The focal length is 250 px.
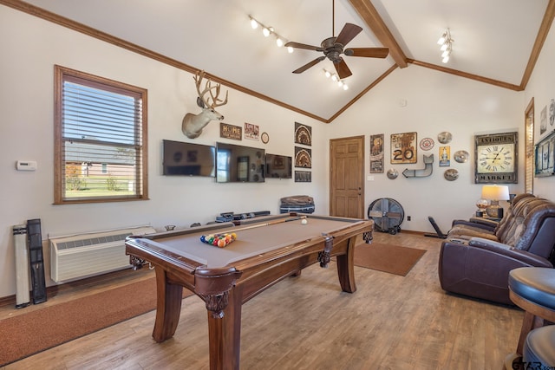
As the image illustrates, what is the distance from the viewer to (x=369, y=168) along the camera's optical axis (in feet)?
21.6

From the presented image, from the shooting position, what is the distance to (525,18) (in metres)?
3.09

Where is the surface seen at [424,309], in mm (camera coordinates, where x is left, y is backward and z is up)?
(-1398, -2422, -1188)

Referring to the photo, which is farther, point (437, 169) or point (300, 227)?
point (437, 169)

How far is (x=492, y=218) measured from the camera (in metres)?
4.39

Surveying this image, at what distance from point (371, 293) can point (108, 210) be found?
3.27 m

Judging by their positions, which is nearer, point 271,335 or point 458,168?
point 271,335

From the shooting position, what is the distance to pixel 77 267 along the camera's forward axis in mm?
2715

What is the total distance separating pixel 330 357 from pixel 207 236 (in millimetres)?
1224

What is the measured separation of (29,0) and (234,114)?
2802 mm

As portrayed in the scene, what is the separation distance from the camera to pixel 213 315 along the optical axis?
125cm

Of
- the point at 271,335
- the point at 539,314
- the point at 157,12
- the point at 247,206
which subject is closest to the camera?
the point at 539,314

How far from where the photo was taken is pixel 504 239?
10.2ft

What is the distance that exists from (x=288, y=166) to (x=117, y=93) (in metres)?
3.58

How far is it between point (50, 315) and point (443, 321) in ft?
11.4

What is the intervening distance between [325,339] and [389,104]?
5.87 m

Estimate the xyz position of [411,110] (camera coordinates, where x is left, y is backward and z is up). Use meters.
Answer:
(-3.14, -5.97, 1.75)

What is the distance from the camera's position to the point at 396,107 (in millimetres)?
6176

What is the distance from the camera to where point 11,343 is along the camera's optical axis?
1.88 m

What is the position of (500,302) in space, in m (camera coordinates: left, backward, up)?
(-2.18, -2.49, -1.15)

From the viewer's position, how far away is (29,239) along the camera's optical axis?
100 inches

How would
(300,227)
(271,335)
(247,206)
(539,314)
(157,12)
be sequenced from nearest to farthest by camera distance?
(539,314)
(271,335)
(300,227)
(157,12)
(247,206)
